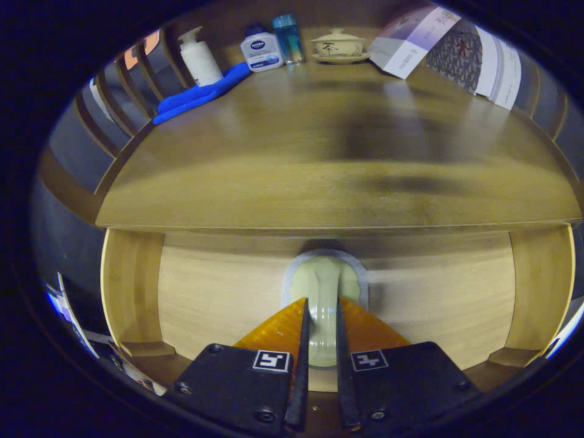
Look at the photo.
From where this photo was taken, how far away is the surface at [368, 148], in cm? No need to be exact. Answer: Roughly 11 cm.
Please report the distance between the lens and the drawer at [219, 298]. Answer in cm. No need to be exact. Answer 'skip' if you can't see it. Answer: Roughly 19 cm.
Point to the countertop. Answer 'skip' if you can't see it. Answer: [292, 182]
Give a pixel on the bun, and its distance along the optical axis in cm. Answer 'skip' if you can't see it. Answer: skip
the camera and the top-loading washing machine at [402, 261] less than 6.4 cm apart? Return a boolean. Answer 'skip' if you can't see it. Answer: skip
